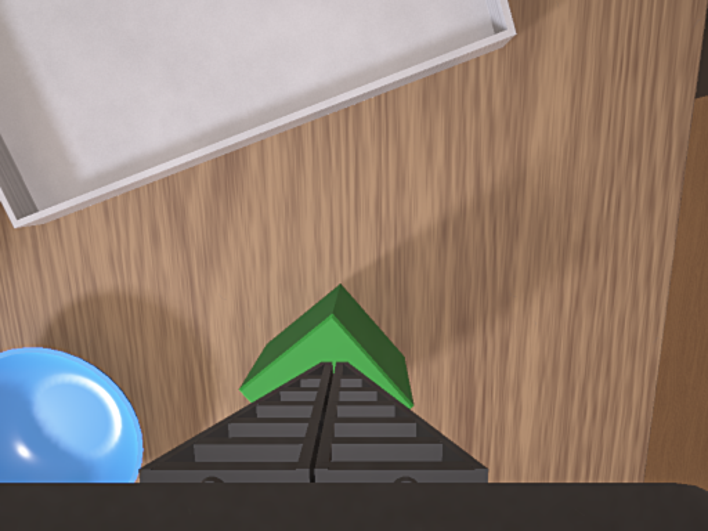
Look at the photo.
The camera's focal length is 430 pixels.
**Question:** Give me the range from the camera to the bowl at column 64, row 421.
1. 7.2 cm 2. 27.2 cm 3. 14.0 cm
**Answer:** 2. 27.2 cm

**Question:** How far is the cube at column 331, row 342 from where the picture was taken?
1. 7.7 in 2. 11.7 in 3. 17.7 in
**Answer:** 1. 7.7 in

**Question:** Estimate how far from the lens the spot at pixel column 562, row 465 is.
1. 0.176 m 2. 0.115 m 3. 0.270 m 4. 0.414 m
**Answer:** 3. 0.270 m

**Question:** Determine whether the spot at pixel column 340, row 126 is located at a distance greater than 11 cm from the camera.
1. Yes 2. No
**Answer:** 1. Yes

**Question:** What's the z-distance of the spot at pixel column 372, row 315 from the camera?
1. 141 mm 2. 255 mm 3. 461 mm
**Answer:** 2. 255 mm

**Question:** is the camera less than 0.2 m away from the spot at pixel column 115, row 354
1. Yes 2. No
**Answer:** 2. No

